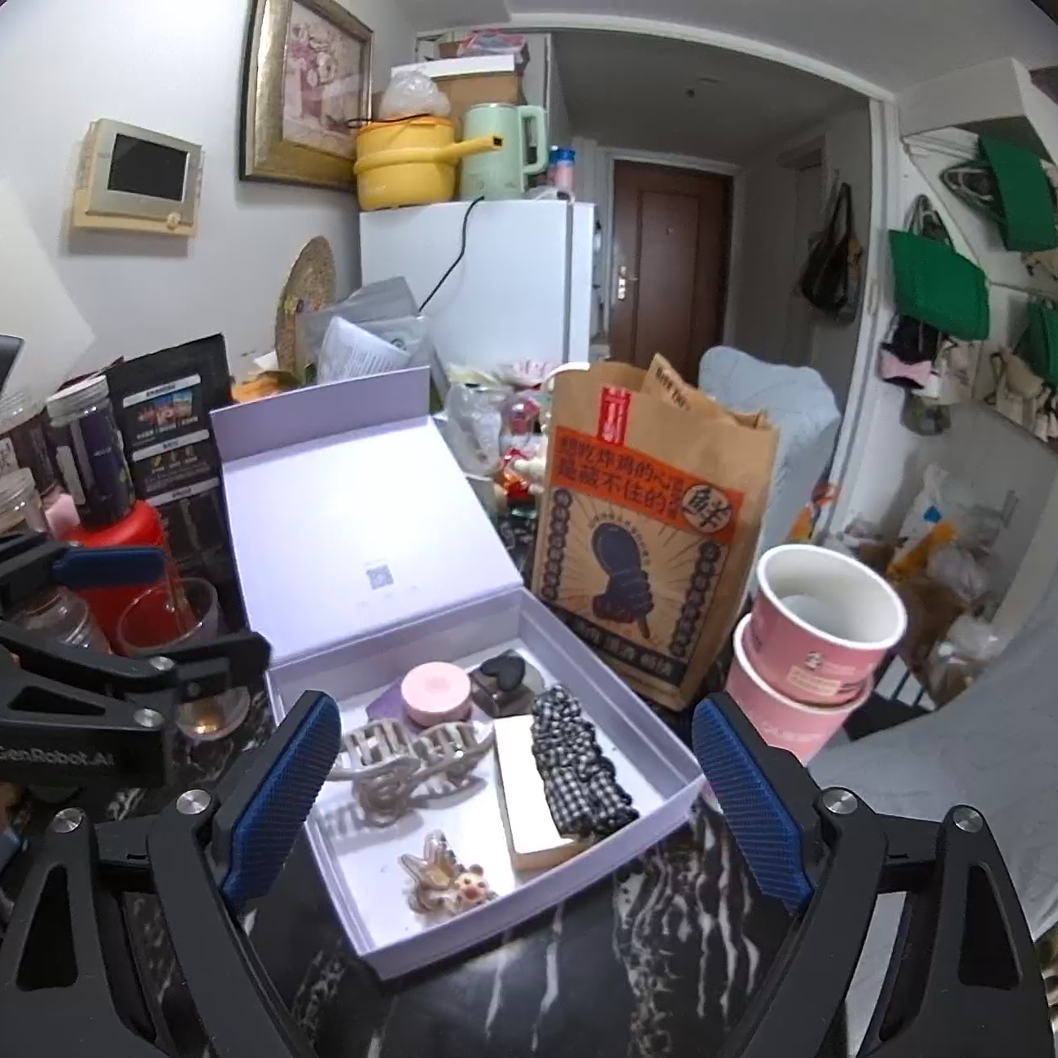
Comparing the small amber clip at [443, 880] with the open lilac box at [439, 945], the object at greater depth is the small amber clip.
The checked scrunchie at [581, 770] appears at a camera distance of 267mm.
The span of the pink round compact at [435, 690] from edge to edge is 50mm.
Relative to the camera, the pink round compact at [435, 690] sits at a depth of 340mm.
